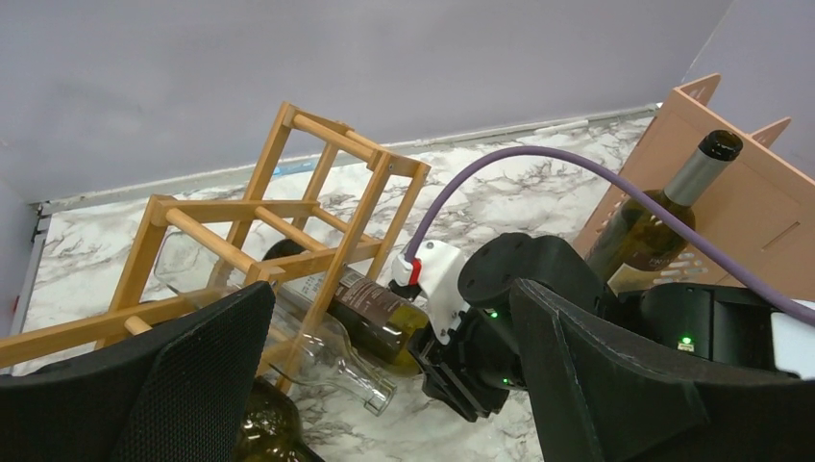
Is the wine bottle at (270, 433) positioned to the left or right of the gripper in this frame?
Horizontally, the wine bottle at (270, 433) is offset from the gripper to the left.
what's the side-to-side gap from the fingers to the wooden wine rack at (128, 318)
Centering the tool tip on the wooden wine rack at (128, 318) calls for a sideways translation of 22.7 cm to the left.
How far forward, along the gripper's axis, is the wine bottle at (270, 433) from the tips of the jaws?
The gripper's remaining advance to be level with the wine bottle at (270, 433) is 2.0 cm.
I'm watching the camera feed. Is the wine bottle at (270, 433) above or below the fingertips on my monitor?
The wine bottle at (270, 433) appears below the fingertips in the photo.
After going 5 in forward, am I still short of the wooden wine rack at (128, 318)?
no
